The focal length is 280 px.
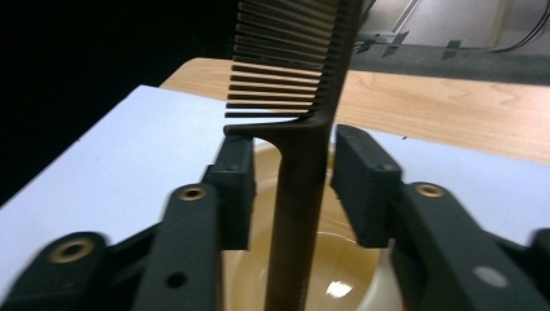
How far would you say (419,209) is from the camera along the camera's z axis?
68 millimetres

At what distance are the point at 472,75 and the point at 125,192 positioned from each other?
52.66 inches

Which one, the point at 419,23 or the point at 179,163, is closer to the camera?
the point at 179,163

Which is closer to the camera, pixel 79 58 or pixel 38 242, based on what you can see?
pixel 38 242

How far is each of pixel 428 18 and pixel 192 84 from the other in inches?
60.26

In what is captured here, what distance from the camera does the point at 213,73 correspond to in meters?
0.435

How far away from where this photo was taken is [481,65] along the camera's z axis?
3.811 feet

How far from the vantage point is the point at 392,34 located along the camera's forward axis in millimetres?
1489

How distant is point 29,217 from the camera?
0.319 meters

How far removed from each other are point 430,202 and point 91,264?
0.257ft

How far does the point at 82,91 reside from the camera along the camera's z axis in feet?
2.579

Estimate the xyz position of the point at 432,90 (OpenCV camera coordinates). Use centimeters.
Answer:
(15.7, -6.5, 27.8)

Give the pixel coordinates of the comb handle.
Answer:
(301, 195)

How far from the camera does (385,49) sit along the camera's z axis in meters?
1.425

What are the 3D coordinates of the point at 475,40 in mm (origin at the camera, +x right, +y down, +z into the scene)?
(908, -518, 1265)

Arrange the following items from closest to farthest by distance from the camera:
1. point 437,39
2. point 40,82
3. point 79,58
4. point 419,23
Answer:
point 40,82 < point 79,58 < point 437,39 < point 419,23

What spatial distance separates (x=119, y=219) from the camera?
27.2 centimetres

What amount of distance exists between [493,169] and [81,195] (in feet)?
1.277
